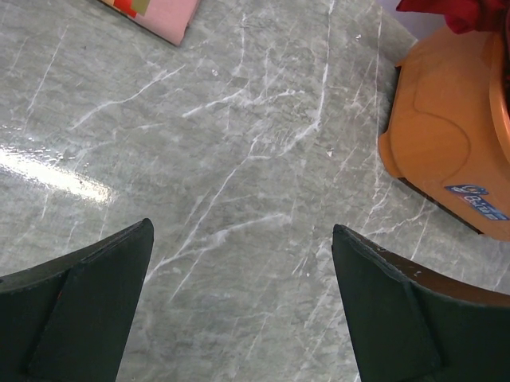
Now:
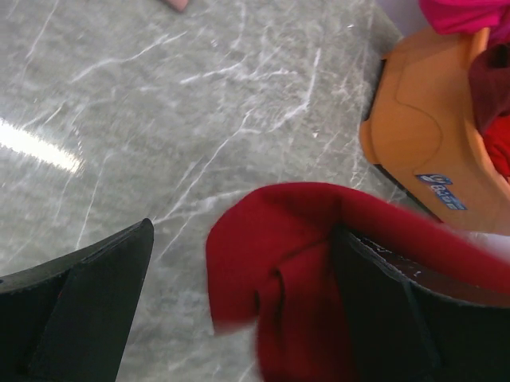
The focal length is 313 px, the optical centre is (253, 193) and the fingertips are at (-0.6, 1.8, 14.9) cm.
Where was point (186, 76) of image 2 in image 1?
[187, 109]
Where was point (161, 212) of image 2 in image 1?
[170, 251]
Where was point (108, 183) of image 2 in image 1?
[114, 226]
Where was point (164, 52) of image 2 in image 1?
[164, 88]
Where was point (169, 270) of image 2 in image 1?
[182, 312]
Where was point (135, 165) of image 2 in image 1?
[140, 205]
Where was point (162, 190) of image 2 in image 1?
[169, 228]
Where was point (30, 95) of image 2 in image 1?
[32, 146]
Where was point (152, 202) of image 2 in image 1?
[160, 241]
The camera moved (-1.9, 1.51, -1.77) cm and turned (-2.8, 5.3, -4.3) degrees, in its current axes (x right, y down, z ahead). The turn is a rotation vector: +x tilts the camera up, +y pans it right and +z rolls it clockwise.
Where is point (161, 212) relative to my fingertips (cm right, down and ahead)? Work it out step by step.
Same point in image 1: (170, 251)
Lens distortion: small
Without the rotation = (170, 251) rotated by (2.8, -5.3, 4.3) degrees = (135, 229)
Parallax in x = 135 − 161 = -26 px
Pixels from centre = 135 − 253 = -118 px
Depth = (focal length × move right − pixels from centre × move ahead) ÷ parallax = (313 × (-1.9) − (-118) × (-1.77)) ÷ (-26) = (-594.7 − 208.86) ÷ (-26) = -803.56 ÷ (-26) = 30.9 cm
Right of the camera ≈ -9.2 cm
Down from the camera ≈ 2.0 cm
Offset = (right, down, depth) − fingertips = (-9.2, 2.0, 30.9) − (-0.6, 1.8, 14.9) = (-8.6, 0.2, 16.0) cm
If I closed now, would that point be between the fingertips? no
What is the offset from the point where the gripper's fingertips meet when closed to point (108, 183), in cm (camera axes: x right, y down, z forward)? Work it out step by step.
Same point in image 1: (114, 226)
Lens distortion: small
Without the rotation = (114, 226) rotated by (2.8, -5.3, 4.3) degrees = (77, 200)
Parallax in x = 77 − 108 = -31 px
Pixels from centre = 77 − 253 = -176 px
Depth = (focal length × move right − pixels from centre × move ahead) ÷ parallax = (313 × (-1.9) − (-176) × (-1.77)) ÷ (-31) = (-594.7 − 311.52) ÷ (-31) = -906.22 ÷ (-31) = 29.2 cm
Right of the camera = (x − centre x) × depth ÷ focal length = (108 − 253) × 29.2 ÷ 313 = -13.5 cm
Down from the camera = (y − centre y) × depth ÷ focal length = (183 − 193) × 29.2 ÷ 313 = -0.9 cm
Offset = (right, down, depth) − fingertips = (-13.5, -0.9, 29.2) − (-0.6, 1.8, 14.9) = (-12.9, -2.7, 14.3) cm
If I closed now, would that point be between the fingertips? no
